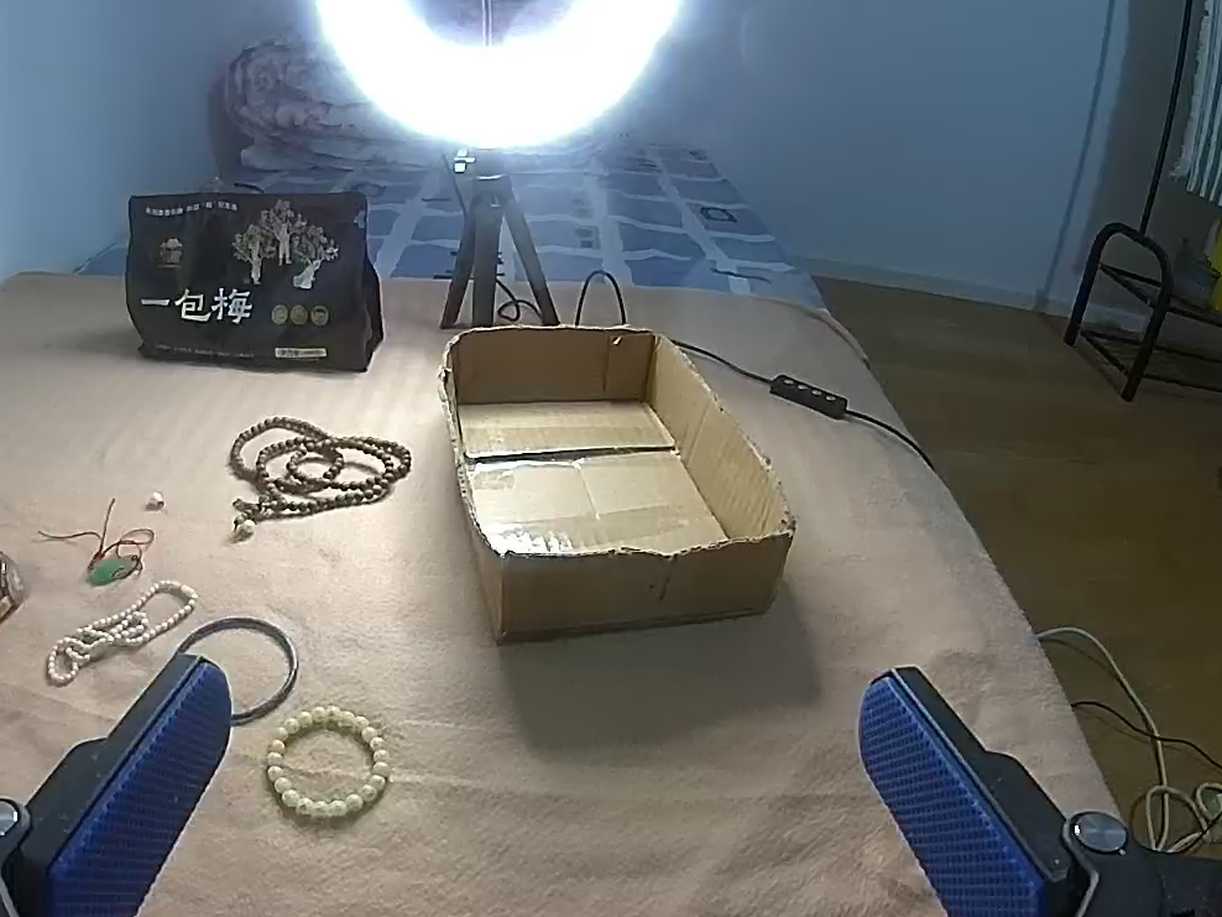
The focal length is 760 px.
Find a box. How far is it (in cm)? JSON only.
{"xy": [617, 498], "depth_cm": 50.6}
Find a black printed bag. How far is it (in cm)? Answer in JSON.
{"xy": [267, 280], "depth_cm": 62.5}
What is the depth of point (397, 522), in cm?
47.7
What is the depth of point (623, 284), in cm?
85.9
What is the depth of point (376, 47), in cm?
54.4
